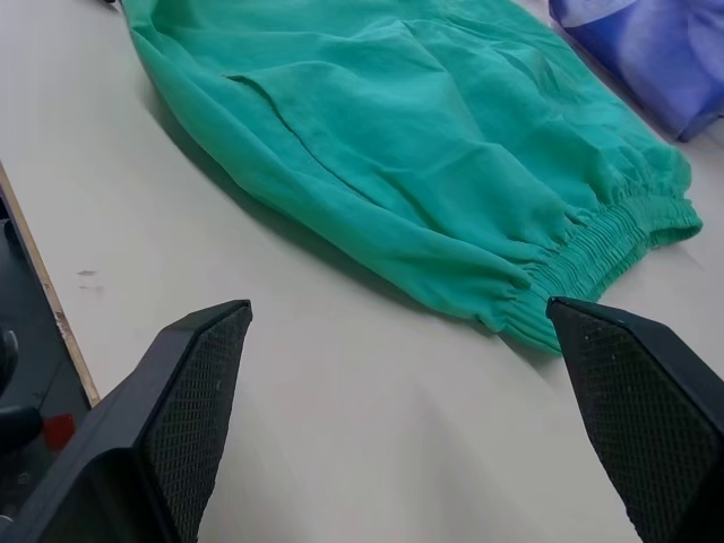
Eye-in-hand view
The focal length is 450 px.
What's the distance from my viewpoint to the spot at [256, 145]? Tell me briefly. -> Close to 17.2 cm.
How far is the spot at [171, 171] away from the spot at [289, 272]? Tell me briefly. -> Approximately 6.2 cm.
I want the depth gap: how far behind the spot at [348, 503] is the spot at [171, 171]? Tell me briefly. -> Close to 5.3 cm.
how far is it the spot at [348, 503] to the spot at [256, 145]
Answer in a sentence. -> The distance is about 12.9 cm.
Depth-wise, the spot at [153, 391] or the spot at [489, 333]: which comes first? Answer in a sentence. -> The spot at [153, 391] is closer.
Which one is more in the foreground, the spot at [252, 454] or the spot at [289, 272]? Answer in a sentence. -> That would be the spot at [252, 454].
How far is the spot at [252, 454] located from the spot at [153, 391]? Tell me briefly. -> Close to 6.2 cm.
